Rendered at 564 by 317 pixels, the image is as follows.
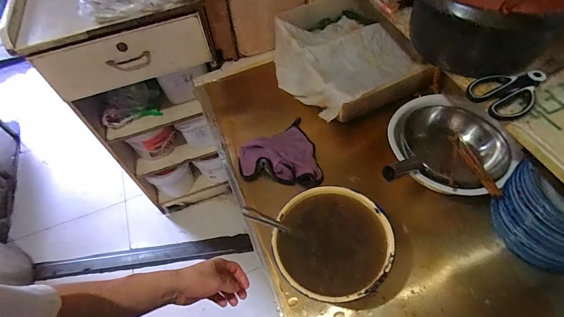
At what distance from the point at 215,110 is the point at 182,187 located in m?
0.65

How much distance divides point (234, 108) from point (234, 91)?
0.05m

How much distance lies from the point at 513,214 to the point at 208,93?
0.84 m

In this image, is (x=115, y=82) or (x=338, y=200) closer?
(x=338, y=200)

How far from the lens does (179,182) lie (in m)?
1.51

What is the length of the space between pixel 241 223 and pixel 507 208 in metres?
1.26

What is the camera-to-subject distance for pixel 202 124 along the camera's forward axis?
1.29m

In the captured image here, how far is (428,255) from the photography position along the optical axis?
75.1 cm

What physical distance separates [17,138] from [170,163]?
147.3 cm

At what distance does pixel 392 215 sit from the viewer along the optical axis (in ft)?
2.59

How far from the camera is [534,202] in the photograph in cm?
52.2

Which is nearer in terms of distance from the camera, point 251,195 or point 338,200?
point 338,200

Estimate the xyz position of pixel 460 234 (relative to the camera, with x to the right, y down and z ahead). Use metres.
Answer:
(0.404, 0.172, 0.724)

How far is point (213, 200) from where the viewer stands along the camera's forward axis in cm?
170.5

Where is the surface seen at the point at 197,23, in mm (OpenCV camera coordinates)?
(-243, -392, 928)

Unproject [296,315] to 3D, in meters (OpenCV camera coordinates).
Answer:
(0.027, 0.290, 0.594)

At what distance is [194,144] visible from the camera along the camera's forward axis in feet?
4.57

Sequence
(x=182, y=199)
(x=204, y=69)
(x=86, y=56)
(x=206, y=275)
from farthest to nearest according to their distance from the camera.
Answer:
(x=182, y=199)
(x=204, y=69)
(x=86, y=56)
(x=206, y=275)

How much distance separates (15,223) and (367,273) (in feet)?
6.82

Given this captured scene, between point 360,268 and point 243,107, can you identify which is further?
point 243,107

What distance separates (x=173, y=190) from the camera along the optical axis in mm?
1537

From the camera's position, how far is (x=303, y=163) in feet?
2.60

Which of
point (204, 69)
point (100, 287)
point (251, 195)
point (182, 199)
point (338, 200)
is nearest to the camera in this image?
point (100, 287)
